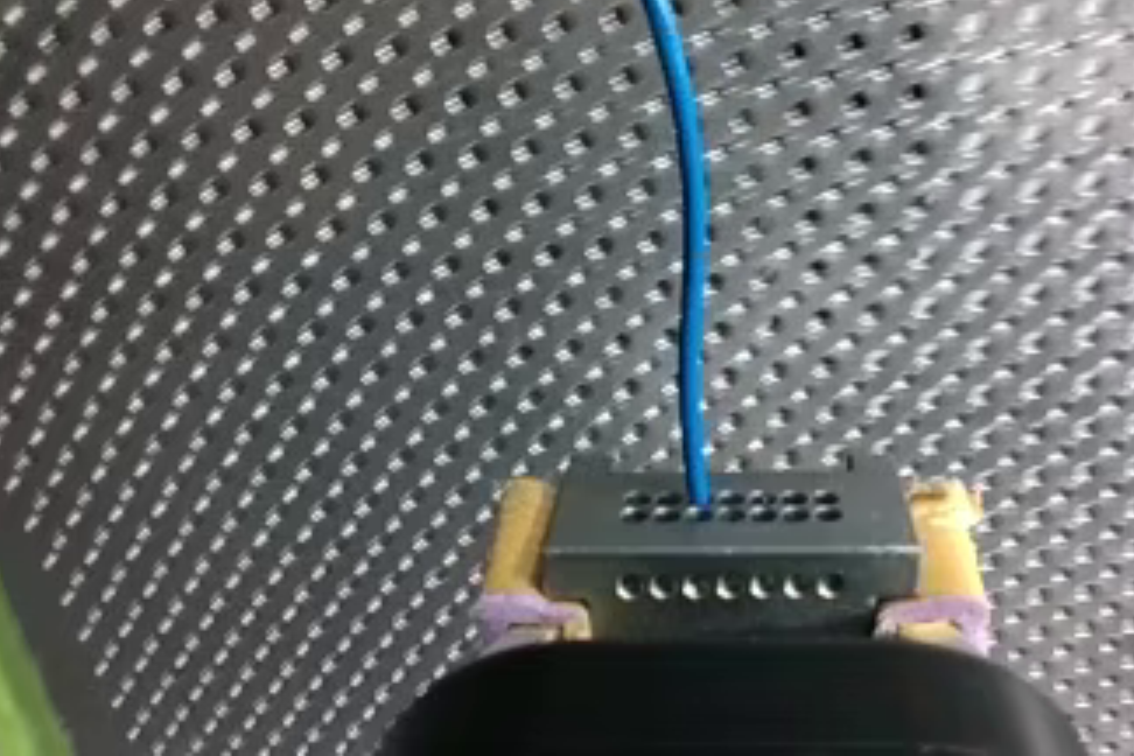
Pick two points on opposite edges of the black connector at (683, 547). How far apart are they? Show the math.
Actual size: about 4.0 cm
Opposite edges: (540, 547), (915, 547)
Apparent size = 915 - 540 = 375 px
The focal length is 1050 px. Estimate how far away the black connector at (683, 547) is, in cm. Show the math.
Distance from the camera = focal length * actual size / apparent size = 1050 * 4.0 / 375 = 11.2 cm
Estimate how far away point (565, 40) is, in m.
0.368
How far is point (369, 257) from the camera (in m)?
0.405
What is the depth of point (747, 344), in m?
0.414
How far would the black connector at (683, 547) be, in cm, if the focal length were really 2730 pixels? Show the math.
Distance from the camera = focal length * actual size / apparent size = 2730 * 4.0 / 375 = 29.1 cm
